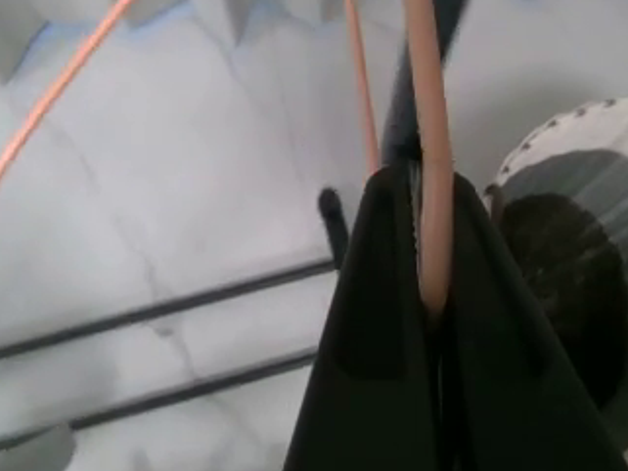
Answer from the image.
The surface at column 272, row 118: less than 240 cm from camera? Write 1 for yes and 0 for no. 1
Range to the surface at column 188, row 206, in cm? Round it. Around 115 cm
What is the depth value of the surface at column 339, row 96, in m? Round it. Around 1.19 m
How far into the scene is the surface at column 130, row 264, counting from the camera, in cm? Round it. Around 113 cm
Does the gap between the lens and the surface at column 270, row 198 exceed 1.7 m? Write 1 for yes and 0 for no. 0
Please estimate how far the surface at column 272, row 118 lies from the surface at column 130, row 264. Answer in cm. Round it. Around 36 cm
